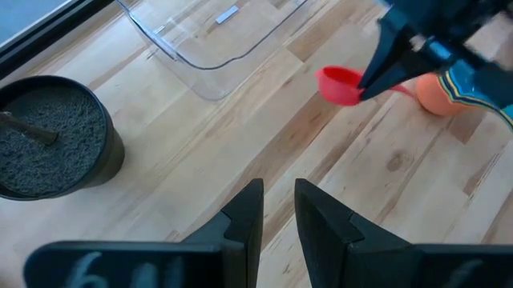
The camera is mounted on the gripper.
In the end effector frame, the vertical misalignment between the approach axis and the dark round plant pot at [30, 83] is 3 cm up.
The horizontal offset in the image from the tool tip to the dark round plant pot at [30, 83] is 23 cm left.
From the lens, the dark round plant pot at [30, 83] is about 25 cm away.
